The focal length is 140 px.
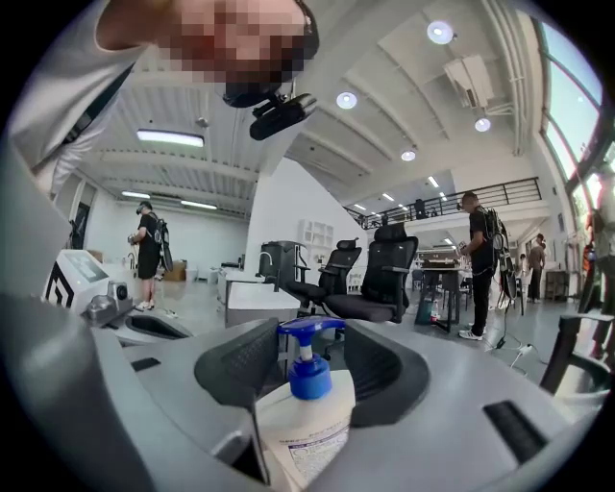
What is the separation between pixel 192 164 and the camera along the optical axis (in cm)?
216.7

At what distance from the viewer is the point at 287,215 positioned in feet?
11.365

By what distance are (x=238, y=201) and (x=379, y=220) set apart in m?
6.627

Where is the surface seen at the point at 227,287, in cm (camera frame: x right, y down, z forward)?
(-102.7, 47.7, 159.0)

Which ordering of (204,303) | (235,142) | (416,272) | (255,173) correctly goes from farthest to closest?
(416,272)
(255,173)
(204,303)
(235,142)

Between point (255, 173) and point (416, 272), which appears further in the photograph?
point (416, 272)

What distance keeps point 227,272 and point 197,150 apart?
2.377 meters

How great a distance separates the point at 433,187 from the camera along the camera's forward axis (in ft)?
17.749

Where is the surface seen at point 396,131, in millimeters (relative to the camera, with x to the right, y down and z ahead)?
(3460, -4812, 4469)

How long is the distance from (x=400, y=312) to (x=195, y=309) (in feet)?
9.666

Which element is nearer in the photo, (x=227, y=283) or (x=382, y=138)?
(x=227, y=283)

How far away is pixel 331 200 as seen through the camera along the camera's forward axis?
4.298 m

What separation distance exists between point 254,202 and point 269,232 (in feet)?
2.269

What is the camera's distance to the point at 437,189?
535.6 centimetres

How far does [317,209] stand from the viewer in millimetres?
3987

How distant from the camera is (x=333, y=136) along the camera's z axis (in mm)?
5224

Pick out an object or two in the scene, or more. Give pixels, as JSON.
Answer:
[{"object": "white pump bottle", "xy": [306, 423]}]

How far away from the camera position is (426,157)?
4.577 metres
